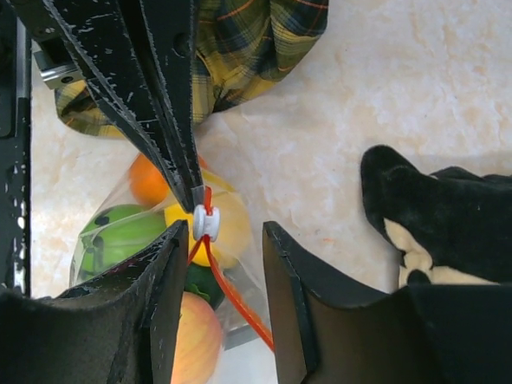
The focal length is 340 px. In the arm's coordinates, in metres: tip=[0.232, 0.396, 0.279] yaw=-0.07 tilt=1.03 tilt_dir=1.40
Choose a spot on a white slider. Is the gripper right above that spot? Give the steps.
White slider: at (206, 224)
Going straight down, the gripper lands at: (191, 227)
Gap right in the image ~ -0.009 m, ignoring height (the point only appears right of the landing spot because of the viewpoint)
Gap up in the image ~ -0.001 m
Image right, in the arm's axes = (cos(yaw), sin(yaw)) = (cos(-0.07), sin(-0.07)) = (0.998, -0.070)
Image up, in the arm's axes = (-sin(yaw), cos(yaw)) = (0.070, 0.998)
Move = gap right * image right + gap up * image up = -0.009 * (0.998, -0.070) + (-0.001) * (0.070, 0.998) = (-0.009, 0.000) m
Goal = tip + move = (0.232, 0.396) + (-0.009, 0.000) = (0.223, 0.396) m
Length of the move = sqrt((-0.009)**2 + 0.000**2) = 0.009 m
Lined up (within 0.02 m)? 0.009 < 0.02, so yes
